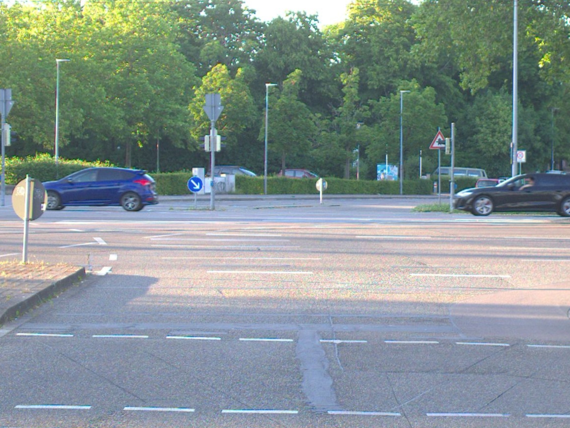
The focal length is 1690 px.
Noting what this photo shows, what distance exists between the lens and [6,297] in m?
18.6

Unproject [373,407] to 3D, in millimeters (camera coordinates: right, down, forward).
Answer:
(628, 1357, 11920)

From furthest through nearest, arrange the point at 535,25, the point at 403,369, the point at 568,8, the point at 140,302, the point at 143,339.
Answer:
the point at 535,25 → the point at 568,8 → the point at 140,302 → the point at 143,339 → the point at 403,369

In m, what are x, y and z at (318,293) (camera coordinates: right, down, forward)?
(0.43, 1.02, 21.85)

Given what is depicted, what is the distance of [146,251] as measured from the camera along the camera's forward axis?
97.2ft

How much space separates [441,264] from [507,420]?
15.9m

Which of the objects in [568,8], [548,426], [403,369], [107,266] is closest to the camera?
[548,426]

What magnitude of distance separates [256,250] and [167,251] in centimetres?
157

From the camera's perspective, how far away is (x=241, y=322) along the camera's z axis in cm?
1755

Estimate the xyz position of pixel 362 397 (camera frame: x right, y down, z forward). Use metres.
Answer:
(0.57, 1.32, 12.35)

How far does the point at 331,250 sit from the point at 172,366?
53.8 ft

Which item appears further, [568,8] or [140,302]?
[568,8]

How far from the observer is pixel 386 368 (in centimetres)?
1420

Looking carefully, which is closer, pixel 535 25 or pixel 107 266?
pixel 107 266

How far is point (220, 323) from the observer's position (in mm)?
17370

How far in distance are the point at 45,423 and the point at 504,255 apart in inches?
763

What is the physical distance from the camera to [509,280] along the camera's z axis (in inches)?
982

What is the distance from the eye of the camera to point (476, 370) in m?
14.1

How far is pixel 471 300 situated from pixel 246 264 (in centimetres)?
594

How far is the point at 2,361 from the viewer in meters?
14.0

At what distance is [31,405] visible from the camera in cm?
1174

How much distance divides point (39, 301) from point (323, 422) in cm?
771

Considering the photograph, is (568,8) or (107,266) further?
(568,8)
